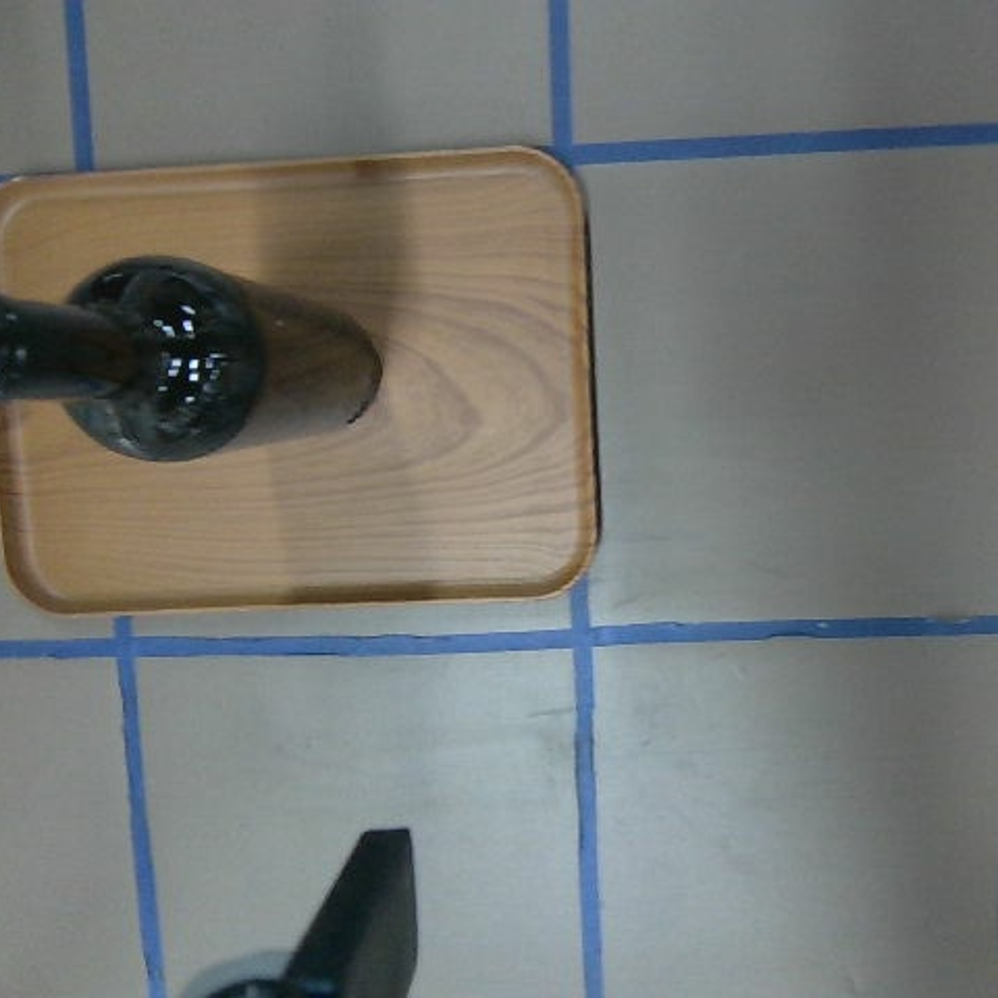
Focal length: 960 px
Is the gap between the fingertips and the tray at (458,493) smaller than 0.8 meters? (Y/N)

Y.

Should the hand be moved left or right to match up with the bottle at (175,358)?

Left.

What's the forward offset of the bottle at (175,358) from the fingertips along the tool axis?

~0.158 meters.

